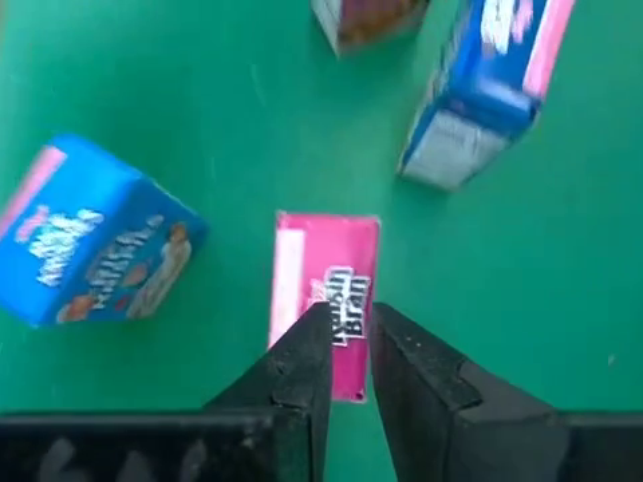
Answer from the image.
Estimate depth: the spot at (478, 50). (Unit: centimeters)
18.0 cm
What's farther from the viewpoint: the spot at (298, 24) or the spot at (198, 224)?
the spot at (298, 24)
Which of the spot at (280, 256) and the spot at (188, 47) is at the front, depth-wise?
the spot at (280, 256)
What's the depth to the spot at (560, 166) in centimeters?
30.1 cm
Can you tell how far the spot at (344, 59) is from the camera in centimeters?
31.0 cm
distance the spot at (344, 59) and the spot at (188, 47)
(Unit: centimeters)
11.2 cm
